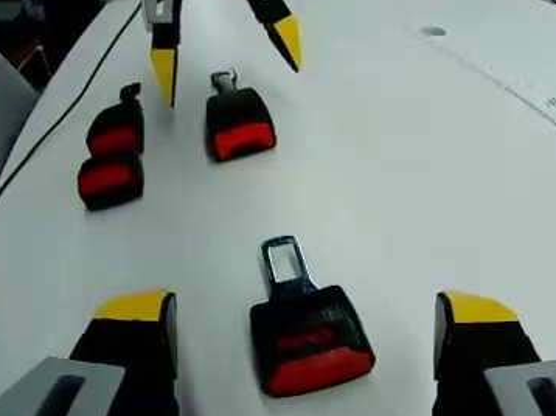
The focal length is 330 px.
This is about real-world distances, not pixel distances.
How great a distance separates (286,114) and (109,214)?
0.18m

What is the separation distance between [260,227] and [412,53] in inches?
12.07

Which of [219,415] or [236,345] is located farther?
[236,345]

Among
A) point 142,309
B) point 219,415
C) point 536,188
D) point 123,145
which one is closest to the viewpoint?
point 142,309

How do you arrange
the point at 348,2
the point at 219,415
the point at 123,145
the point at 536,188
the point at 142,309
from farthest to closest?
1. the point at 348,2
2. the point at 123,145
3. the point at 536,188
4. the point at 219,415
5. the point at 142,309

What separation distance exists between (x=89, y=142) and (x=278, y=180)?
0.17 metres

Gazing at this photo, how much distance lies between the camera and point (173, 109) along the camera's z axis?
0.32 m

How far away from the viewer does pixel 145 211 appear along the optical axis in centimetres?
23.1

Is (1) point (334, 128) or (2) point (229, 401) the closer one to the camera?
(2) point (229, 401)

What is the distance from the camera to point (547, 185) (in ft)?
0.65

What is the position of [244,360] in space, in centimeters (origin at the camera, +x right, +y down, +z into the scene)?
(-1.7, 8.0, 15.6)

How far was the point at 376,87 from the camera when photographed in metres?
0.31

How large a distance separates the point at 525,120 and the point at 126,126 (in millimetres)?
377

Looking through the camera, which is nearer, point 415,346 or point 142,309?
point 142,309

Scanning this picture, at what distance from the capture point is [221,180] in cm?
24.5

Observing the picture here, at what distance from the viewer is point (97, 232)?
22.2 cm

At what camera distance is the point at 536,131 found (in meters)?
0.24

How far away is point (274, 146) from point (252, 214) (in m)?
0.06

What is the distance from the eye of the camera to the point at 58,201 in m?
0.25

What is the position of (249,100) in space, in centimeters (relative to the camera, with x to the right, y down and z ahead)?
(-2.4, -8.7, 25.5)

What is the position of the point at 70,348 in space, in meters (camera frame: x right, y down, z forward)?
(-0.127, 0.092, 0.161)

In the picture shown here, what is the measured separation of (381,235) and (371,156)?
0.07 meters

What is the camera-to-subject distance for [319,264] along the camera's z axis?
0.19 m
